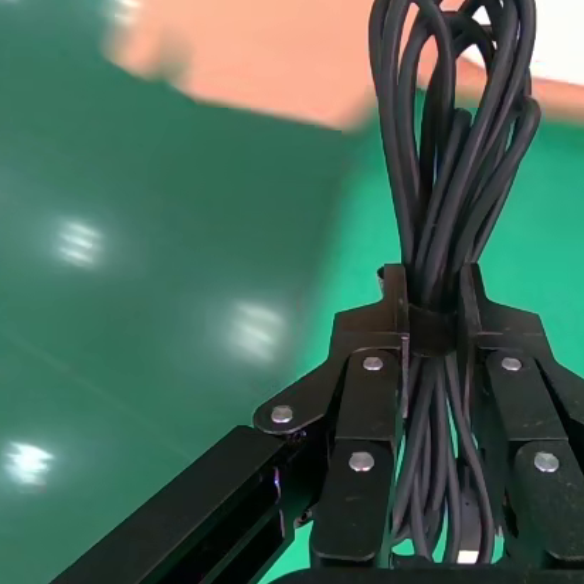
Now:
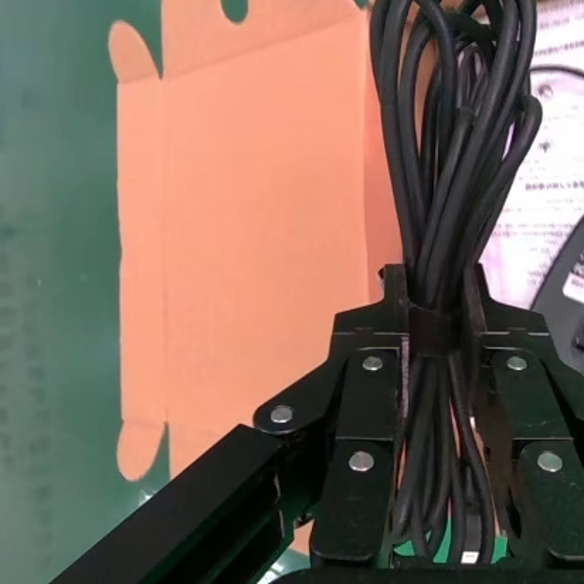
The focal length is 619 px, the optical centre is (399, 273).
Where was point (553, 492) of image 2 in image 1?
on the gripper
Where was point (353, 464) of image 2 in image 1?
on the gripper
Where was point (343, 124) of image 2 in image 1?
out of view
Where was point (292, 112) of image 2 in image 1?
out of view
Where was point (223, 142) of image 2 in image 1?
out of view
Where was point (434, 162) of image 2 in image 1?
moved
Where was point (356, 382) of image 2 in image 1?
on the gripper
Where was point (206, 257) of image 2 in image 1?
out of view
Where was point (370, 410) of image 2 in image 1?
on the gripper
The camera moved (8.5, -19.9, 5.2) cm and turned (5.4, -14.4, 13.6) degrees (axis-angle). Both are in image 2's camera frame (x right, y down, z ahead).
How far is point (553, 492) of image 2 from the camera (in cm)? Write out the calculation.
Match in image 1: it moves with the camera, so can't triangulate
Estimated depth ≈ 8.5 cm
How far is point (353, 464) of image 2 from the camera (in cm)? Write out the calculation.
Match in image 1: it moves with the camera, so can't triangulate
Estimated depth ≈ 9.3 cm
